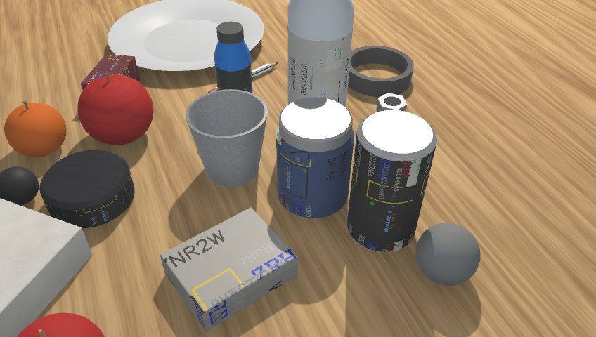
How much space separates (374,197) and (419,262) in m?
0.07

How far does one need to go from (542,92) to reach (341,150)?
0.37 metres

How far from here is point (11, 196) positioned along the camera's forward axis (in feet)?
1.68

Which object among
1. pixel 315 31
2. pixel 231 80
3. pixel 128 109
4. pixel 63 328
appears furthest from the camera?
pixel 231 80

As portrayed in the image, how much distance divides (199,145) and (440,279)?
0.26 meters

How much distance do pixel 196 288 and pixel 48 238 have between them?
13.9 centimetres

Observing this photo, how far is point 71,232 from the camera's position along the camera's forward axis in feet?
1.51

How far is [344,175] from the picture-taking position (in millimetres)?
498

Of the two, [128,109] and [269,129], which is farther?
[269,129]

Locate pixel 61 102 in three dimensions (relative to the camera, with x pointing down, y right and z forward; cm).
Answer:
(-8.3, -30.0, 66.9)

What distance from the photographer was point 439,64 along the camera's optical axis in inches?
29.39

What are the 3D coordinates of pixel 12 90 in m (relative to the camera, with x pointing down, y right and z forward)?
(-0.102, -0.373, 0.689)

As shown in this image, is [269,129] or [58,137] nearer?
[58,137]

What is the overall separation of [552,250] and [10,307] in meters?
0.47

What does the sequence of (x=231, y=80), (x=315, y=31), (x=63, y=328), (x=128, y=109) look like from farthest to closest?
(x=231, y=80) > (x=128, y=109) > (x=315, y=31) > (x=63, y=328)

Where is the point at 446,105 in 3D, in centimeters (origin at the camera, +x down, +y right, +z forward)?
(-8.0, 18.9, 67.2)

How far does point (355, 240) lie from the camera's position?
0.50m

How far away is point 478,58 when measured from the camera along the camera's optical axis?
0.76 m

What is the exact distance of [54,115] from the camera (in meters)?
0.57

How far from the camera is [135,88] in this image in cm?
57.7

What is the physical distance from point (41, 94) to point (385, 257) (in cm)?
48.9

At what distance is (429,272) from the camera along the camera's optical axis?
0.45m
